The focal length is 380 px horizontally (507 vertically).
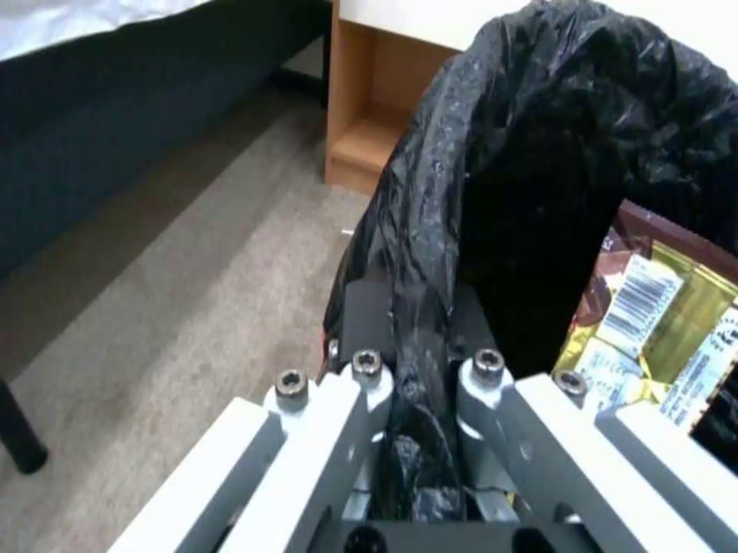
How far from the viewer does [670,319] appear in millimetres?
193

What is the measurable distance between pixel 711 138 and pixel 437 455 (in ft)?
0.58

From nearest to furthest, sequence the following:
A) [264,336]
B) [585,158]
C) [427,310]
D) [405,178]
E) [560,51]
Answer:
[427,310]
[405,178]
[560,51]
[585,158]
[264,336]

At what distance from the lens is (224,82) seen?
579mm

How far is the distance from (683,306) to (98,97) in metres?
0.50

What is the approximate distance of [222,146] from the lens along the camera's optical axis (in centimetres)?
93.3

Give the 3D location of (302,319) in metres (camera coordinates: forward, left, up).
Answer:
(0.605, 0.105, -0.051)

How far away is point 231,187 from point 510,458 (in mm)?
832

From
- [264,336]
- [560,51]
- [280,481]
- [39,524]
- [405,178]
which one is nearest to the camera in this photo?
[280,481]

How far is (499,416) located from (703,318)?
0.17 meters

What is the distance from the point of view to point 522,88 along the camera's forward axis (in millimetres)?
146

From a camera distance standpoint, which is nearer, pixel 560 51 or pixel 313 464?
pixel 313 464

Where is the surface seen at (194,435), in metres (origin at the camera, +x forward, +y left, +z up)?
(0.472, 0.218, -0.150)

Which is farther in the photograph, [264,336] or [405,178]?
[264,336]

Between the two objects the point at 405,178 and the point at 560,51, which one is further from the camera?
the point at 560,51

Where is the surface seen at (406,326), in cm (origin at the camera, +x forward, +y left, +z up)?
(9.4, -1.0, -0.9)

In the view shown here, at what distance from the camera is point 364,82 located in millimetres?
955

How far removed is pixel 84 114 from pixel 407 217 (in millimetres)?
409

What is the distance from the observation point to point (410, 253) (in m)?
0.10

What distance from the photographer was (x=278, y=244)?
0.72m

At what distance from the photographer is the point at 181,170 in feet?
2.77

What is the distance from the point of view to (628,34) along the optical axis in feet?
0.48

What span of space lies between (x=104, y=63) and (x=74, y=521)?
1.191 ft
